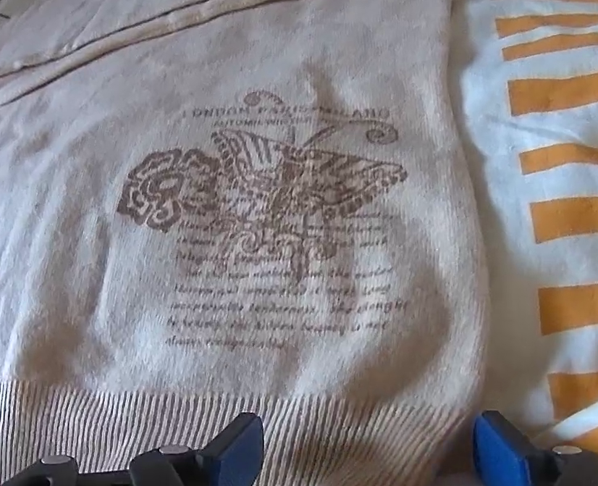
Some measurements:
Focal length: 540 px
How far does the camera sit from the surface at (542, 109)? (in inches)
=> 7.6 in.
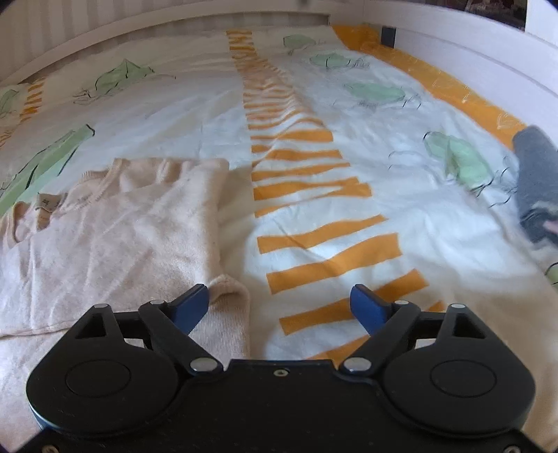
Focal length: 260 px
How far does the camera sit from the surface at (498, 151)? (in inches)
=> 11.3 in.
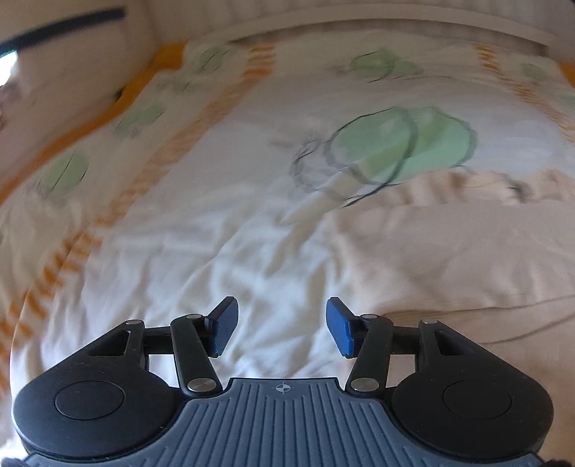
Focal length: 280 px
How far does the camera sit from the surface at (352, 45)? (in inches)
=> 29.0 in.
